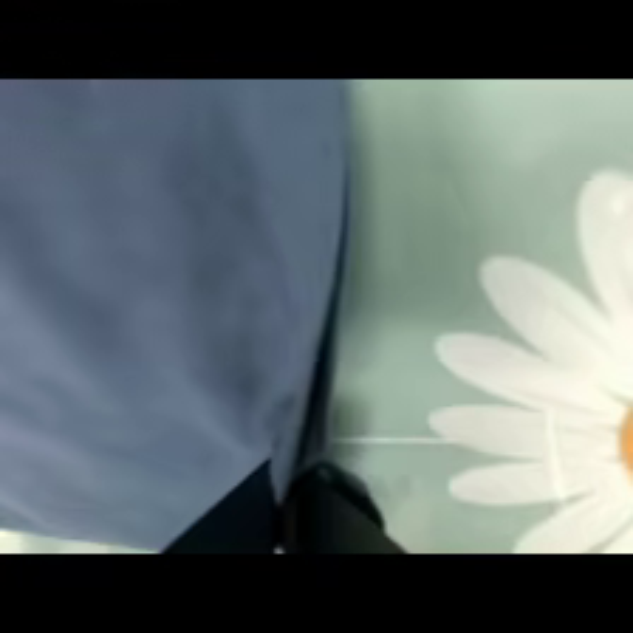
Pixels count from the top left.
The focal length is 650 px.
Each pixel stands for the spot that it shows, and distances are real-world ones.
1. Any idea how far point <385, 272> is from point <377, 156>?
25 mm
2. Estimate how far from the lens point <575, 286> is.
122 mm
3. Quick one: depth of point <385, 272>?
137 mm
